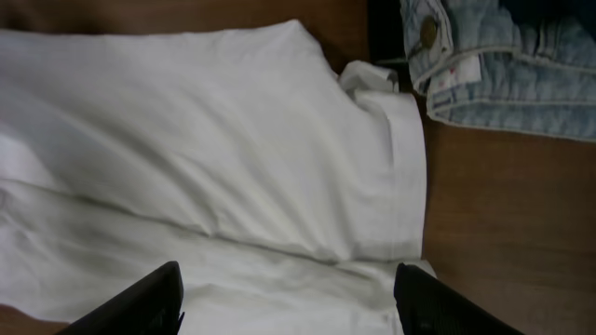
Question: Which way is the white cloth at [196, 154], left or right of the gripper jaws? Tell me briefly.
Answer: Confirmed: left.

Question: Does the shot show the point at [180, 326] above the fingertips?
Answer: No.

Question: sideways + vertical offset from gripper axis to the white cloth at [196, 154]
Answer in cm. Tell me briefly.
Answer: Shift 9.5 cm left and 3.7 cm down.

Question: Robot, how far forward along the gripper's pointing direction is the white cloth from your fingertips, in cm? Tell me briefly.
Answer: About 19.4 cm, forward only.

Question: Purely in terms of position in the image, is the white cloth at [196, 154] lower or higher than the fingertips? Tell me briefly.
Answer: The white cloth at [196, 154] is higher in the image.

